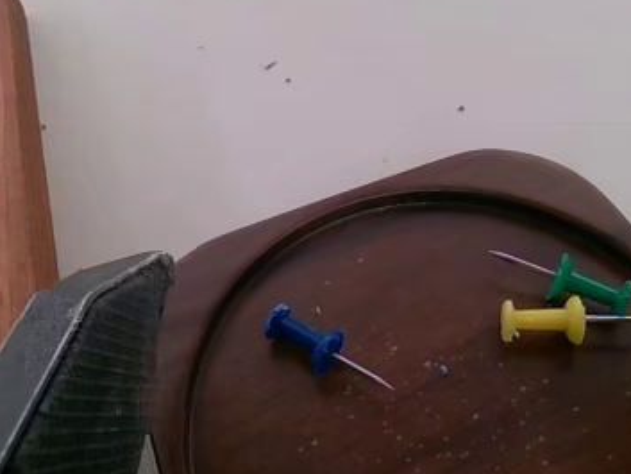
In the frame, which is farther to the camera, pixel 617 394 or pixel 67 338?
pixel 617 394

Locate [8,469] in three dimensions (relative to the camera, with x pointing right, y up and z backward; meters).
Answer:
(-0.026, -0.019, -0.058)

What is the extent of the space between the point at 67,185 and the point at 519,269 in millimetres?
102

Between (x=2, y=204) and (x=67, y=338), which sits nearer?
(x=67, y=338)

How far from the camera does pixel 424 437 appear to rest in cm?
11.5

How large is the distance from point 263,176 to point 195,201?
0.66 inches

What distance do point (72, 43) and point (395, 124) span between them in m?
0.096

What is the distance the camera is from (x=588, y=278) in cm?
12.9

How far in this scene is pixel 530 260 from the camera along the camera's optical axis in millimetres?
135

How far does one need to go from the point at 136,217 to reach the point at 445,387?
0.254 feet

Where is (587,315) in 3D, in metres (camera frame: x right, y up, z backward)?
(0.048, -0.014, -0.124)

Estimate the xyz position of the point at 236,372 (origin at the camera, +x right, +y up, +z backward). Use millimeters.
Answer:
(-14, -24, -122)

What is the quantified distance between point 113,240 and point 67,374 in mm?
87

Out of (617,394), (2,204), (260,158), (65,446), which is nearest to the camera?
(65,446)

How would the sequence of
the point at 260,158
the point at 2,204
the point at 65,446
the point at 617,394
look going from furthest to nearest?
1. the point at 260,158
2. the point at 2,204
3. the point at 617,394
4. the point at 65,446

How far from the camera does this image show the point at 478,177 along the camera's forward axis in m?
0.147

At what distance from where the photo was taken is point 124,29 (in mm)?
202

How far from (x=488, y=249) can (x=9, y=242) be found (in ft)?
0.305

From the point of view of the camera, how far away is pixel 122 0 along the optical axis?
211mm

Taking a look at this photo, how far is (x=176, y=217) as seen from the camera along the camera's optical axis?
156 millimetres

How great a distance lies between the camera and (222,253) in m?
0.138

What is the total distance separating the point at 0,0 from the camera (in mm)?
188

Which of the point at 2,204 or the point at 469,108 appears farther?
the point at 469,108
